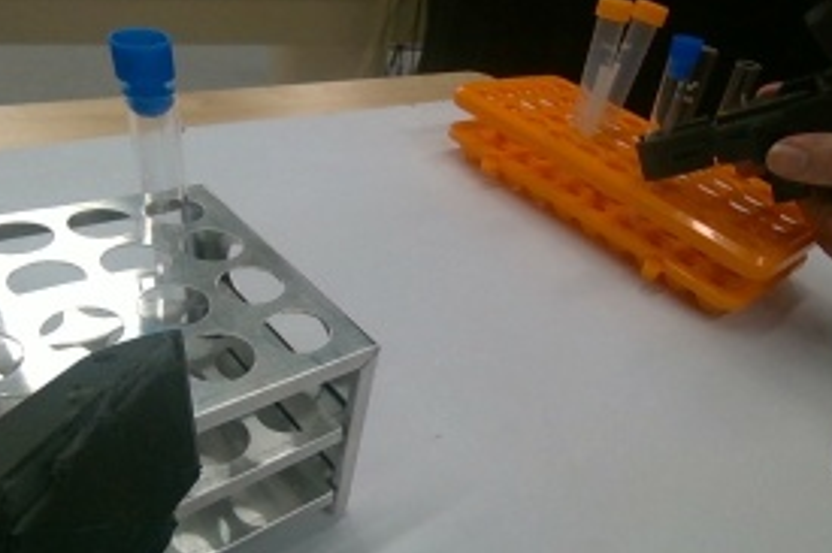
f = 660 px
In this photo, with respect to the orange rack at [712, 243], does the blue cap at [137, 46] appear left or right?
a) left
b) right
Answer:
a
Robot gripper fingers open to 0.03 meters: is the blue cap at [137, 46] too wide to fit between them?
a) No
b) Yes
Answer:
a
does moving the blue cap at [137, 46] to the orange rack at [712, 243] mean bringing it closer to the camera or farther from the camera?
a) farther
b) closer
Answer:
a
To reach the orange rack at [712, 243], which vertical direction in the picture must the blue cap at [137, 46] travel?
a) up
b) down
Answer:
b
